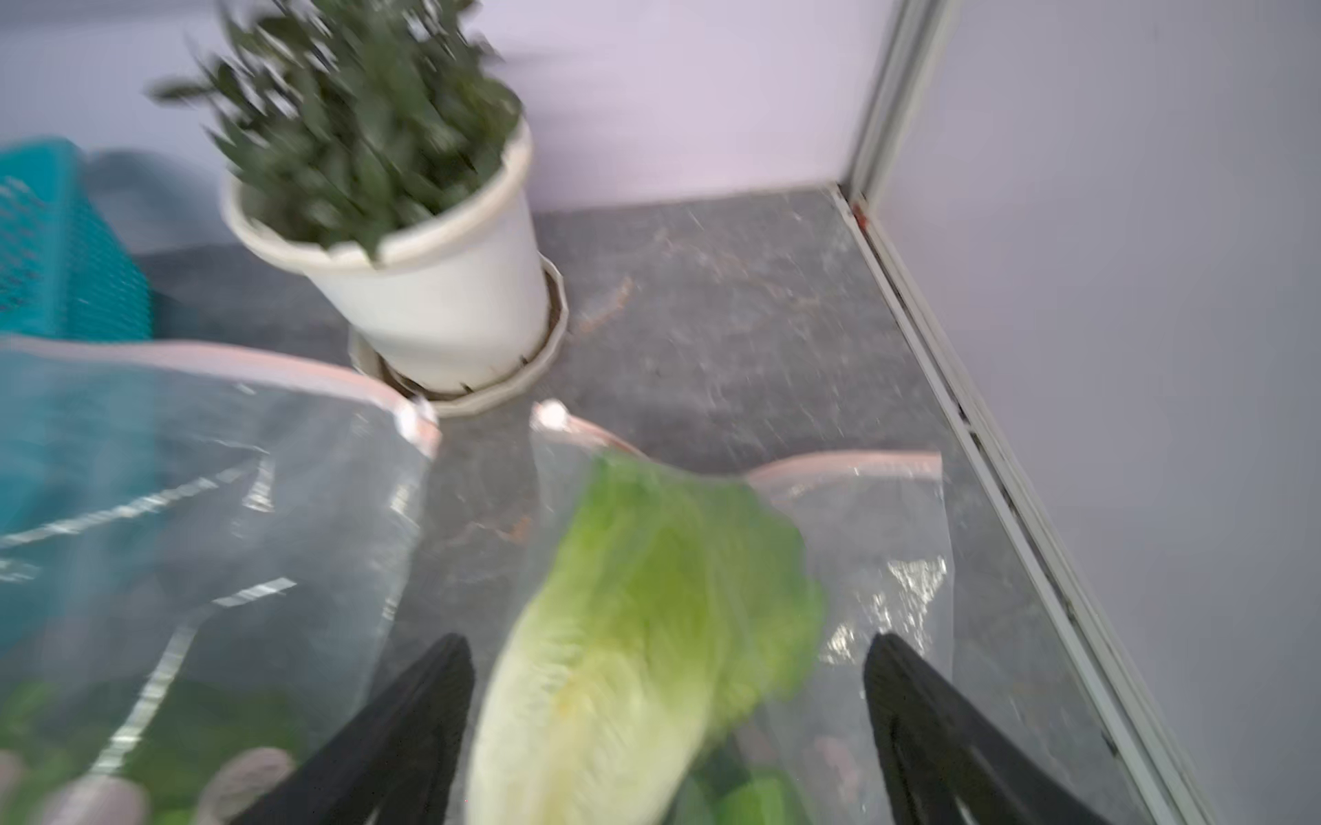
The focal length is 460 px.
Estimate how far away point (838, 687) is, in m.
0.254
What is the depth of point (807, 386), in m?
0.358
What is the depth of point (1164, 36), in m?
0.249
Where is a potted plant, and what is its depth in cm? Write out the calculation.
Location: (373, 141)
Endpoints: (259, 256), (520, 104)
Span in pixels = sqrt((520 - 259)^2 + (256 - 104)^2) = 302 px
Real span: about 15.0 cm
Distance from the camera = focal length * real span / span in pixels = 460 * 15.0 / 302 = 22.8 cm
